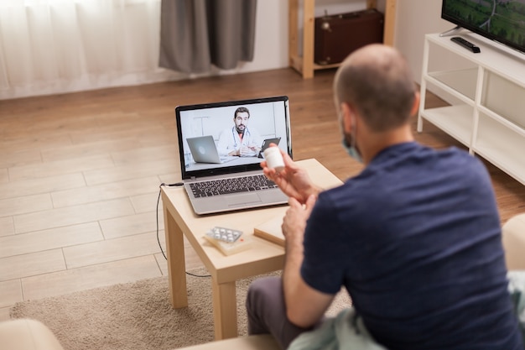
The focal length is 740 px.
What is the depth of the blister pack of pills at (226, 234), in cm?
197.3
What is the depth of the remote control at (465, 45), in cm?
362.6
